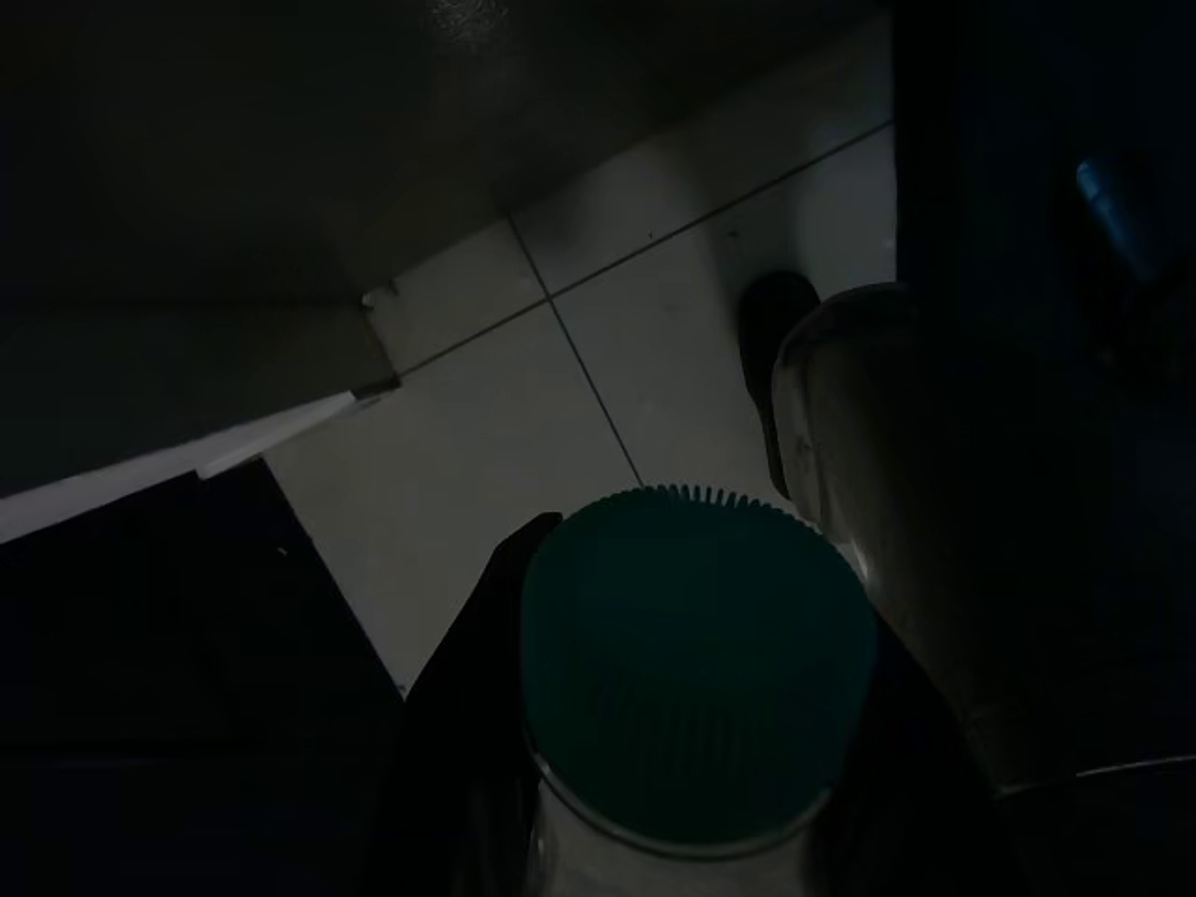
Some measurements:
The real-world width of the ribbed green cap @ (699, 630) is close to 3.2 cm.
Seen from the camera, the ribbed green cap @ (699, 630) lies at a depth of 6.8 cm.
